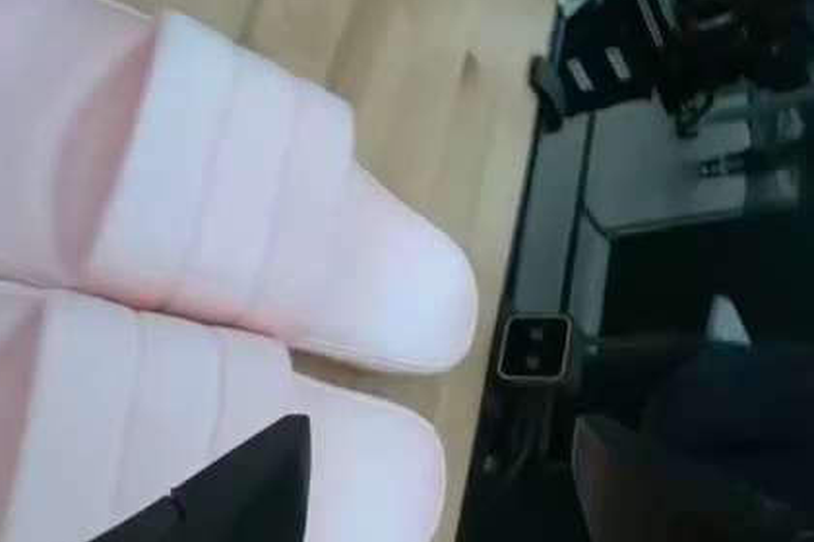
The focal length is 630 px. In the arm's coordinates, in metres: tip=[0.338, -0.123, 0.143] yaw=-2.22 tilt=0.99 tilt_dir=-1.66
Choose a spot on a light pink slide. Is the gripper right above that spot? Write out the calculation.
Light pink slide: at (101, 151)
Where the gripper would land: (153, 434)
Error right in the image ≈ -0.009 m
Error up in the image ≈ 0.081 m
Image right, in the arm's axes = (cos(yaw), sin(yaw)) = (cos(-2.22), sin(-2.22)) = (-0.605, -0.797)
Image up, in the arm's axes = (-sin(yaw), cos(yaw)) = (0.797, -0.605)
Move = error right × image right + error up × image up = -0.009 × (-0.605, -0.797) + 0.081 × (0.797, -0.605) = (0.070, -0.042) m
Goal = tip + move = (0.338, -0.123) + (0.070, -0.042) = (0.408, -0.165) m
Distance to move = √(0.070² + (-0.042)²) = 0.082 m
Lined up (within 0.02 m)? 0.082 ≥ 0.02, so no
